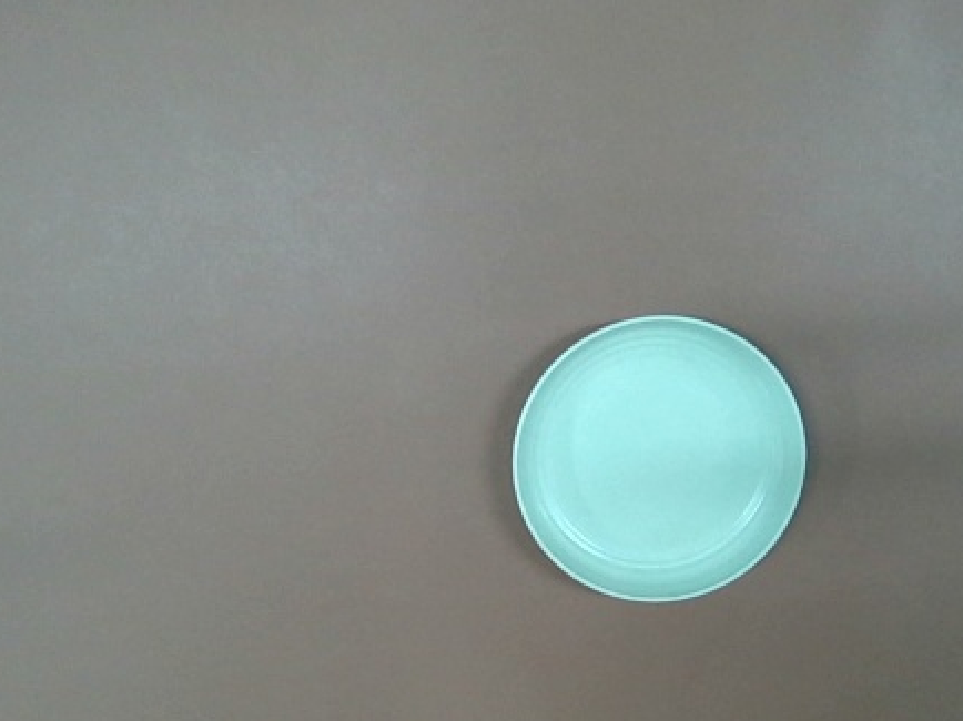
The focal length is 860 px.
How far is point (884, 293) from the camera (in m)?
0.586
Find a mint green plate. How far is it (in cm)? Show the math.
Pixel: (662, 449)
Opposite edges: (513, 458), (804, 458)
Size in the image = 804 - 513 = 291 px
Physical size ≈ 19.9 cm
Distance from the camera = focal length · physical size / size in the image = 860 · 19.9 / 291 = 58.8 cm
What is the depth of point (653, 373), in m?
0.593
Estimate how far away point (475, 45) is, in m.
0.554
